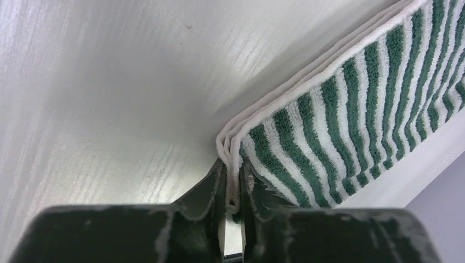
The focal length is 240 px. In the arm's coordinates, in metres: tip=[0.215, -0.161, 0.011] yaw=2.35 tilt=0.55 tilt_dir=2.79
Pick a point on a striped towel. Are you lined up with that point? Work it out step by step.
Striped towel: at (330, 130)
Where the gripper would land: (228, 155)
Gap right in the picture ≈ 0.081 m
Gap up in the picture ≈ -0.001 m
Picture right, in the arm's axes = (cos(yaw), sin(yaw)) = (cos(2.35), sin(2.35)) = (-0.703, 0.711)
Picture up, in the arm's axes = (-sin(yaw), cos(yaw)) = (-0.711, -0.703)
Move = gap right · picture right + gap up · picture up = 0.081 · (-0.703, 0.711) + (-0.001) · (-0.711, -0.703) = (-0.056, 0.058) m
New position = tip + move = (0.215, -0.161) + (-0.056, 0.058) = (0.159, -0.103) m
Length of the move = √((-0.056)² + 0.058²) = 0.081 m
Lined up (within 0.02 m)? 0.081 ≥ 0.02, so no
